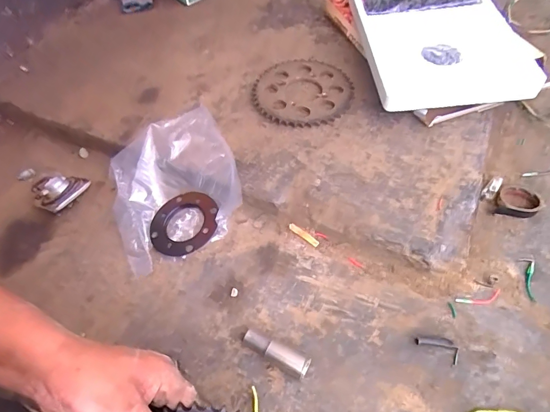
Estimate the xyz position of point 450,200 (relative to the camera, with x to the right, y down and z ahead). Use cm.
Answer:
(23.4, -0.8, 50.3)

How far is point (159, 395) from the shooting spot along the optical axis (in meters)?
0.32

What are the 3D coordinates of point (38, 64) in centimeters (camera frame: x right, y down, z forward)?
(-47.9, -28.8, 76.4)

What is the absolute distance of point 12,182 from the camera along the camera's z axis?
0.65 m

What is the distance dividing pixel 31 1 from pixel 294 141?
0.63 meters

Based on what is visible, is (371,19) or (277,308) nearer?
(277,308)

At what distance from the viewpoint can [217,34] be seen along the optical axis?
29.89 inches

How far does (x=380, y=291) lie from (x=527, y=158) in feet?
1.10

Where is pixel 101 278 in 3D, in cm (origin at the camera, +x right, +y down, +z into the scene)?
(-23.9, 10.0, 51.9)

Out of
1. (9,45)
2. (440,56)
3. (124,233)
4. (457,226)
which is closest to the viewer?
(457,226)

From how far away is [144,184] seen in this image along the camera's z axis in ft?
1.85

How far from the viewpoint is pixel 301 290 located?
1.559 ft

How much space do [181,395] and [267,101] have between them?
0.46m

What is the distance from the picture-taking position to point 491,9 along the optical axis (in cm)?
61.8

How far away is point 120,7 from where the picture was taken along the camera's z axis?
0.88 meters

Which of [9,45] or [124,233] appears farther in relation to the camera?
[9,45]

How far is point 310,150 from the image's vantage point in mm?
565

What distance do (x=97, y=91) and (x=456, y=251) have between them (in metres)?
0.66

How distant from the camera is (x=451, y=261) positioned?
46.9 cm

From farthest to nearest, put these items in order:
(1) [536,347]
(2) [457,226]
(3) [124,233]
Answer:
(3) [124,233]
(2) [457,226]
(1) [536,347]

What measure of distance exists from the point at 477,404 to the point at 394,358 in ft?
0.29

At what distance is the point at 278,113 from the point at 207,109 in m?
0.12

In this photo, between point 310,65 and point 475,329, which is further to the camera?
point 310,65
